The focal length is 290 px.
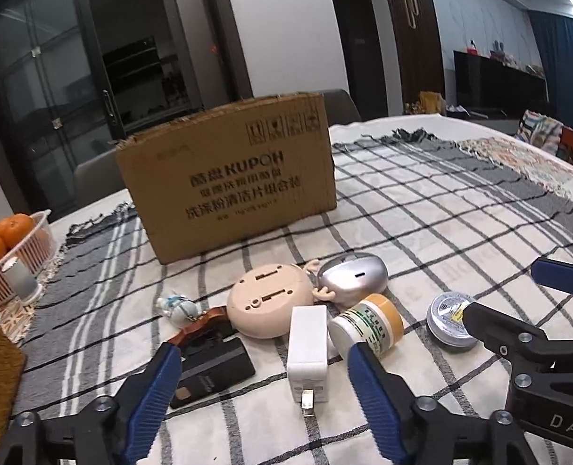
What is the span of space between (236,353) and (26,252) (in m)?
0.464

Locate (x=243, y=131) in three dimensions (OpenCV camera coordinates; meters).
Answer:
(-0.043, -0.105, 0.284)

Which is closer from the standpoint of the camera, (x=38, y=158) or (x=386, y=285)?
(x=386, y=285)

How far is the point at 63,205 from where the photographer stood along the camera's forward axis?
4.575ft

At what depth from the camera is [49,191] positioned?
1.316m

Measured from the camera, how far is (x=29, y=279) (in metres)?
0.318

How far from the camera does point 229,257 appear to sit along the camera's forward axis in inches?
12.71

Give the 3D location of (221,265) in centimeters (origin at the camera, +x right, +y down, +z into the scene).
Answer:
(-7.2, 3.6, 31.3)

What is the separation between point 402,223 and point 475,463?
0.989ft

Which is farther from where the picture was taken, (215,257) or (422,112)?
(422,112)

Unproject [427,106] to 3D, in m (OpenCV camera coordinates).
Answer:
(1.367, -1.253, 2.391)

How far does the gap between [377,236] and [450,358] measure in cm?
16.6

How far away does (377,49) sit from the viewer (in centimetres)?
256.3

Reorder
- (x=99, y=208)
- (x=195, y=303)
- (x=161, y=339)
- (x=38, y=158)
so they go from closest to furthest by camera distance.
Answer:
(x=161, y=339) < (x=195, y=303) < (x=99, y=208) < (x=38, y=158)

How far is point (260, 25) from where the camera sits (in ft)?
4.180

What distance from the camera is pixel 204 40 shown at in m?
1.404

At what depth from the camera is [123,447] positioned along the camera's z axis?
5.1 cm

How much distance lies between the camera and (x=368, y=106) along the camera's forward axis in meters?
3.190

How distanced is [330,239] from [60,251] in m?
0.505

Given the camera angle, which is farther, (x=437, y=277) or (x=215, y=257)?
(x=215, y=257)

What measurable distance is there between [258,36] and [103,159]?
1119 millimetres

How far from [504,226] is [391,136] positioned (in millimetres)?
442

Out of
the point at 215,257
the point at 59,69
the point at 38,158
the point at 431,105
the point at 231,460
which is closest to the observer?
the point at 231,460
